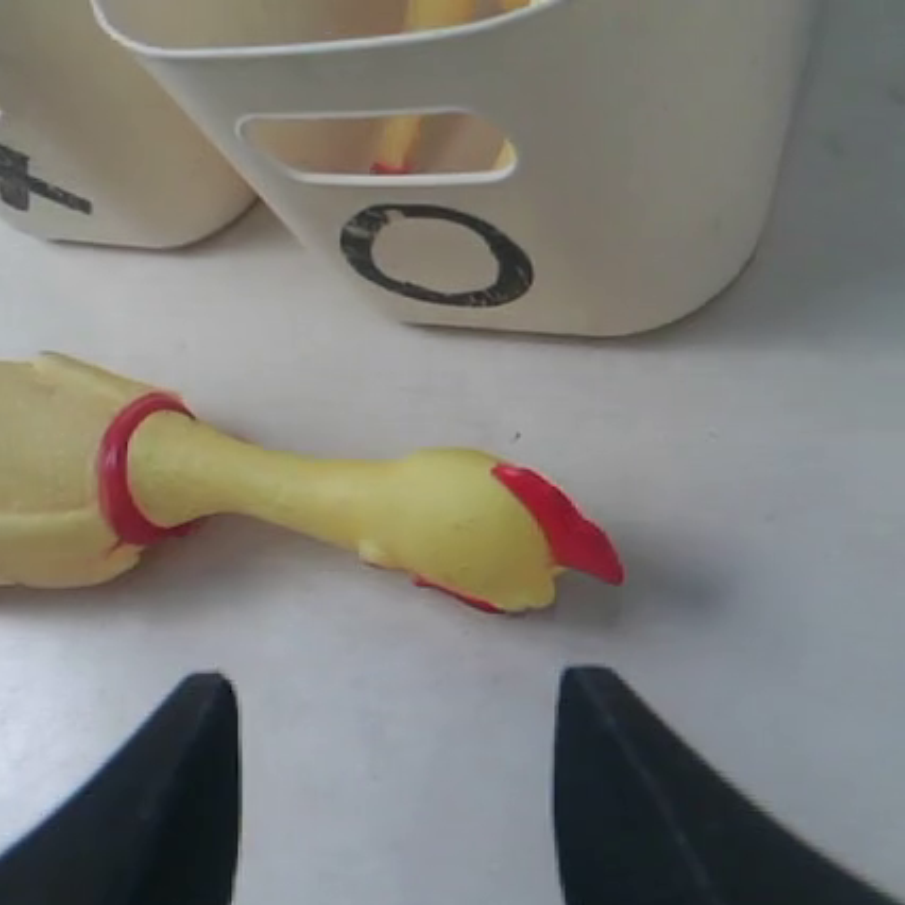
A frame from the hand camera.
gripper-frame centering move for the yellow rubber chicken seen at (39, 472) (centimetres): 11 left; 5 down
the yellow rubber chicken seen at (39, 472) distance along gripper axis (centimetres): 22
